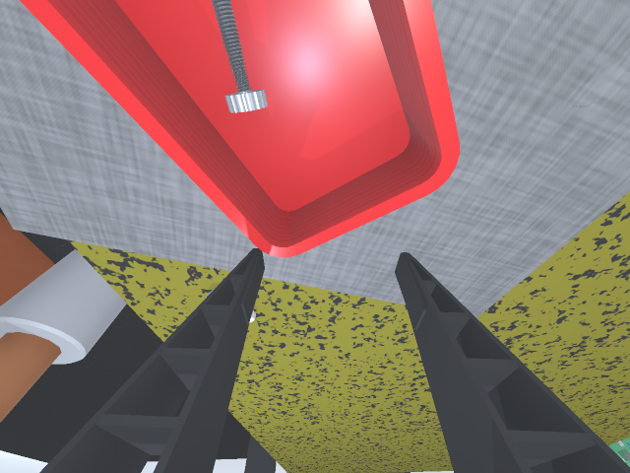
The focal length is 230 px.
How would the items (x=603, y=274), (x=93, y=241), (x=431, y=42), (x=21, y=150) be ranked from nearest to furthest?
1. (x=431, y=42)
2. (x=21, y=150)
3. (x=93, y=241)
4. (x=603, y=274)

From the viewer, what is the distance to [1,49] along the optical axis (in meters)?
0.111

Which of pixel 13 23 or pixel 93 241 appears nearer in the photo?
pixel 13 23

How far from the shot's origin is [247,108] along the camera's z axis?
107 mm

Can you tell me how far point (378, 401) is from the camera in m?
0.390

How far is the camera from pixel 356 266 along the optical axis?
0.654 ft

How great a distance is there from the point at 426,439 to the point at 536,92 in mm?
698

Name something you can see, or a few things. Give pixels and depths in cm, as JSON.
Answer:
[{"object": "bolt", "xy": [233, 53], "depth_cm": 10.1}, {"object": "tray", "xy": [321, 119], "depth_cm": 12.7}]

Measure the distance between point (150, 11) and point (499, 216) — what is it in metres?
0.236

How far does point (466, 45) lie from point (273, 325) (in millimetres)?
267

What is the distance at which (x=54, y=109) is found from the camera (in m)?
0.127

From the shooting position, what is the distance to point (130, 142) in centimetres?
13.7

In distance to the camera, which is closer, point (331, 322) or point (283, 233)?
point (283, 233)

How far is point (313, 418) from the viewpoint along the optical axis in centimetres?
44.0

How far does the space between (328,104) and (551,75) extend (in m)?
0.116

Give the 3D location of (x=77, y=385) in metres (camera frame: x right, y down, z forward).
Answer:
(-1.877, 1.177, 1.804)

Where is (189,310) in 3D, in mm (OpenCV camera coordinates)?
(-130, 77, 237)

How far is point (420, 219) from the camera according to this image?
0.171 metres
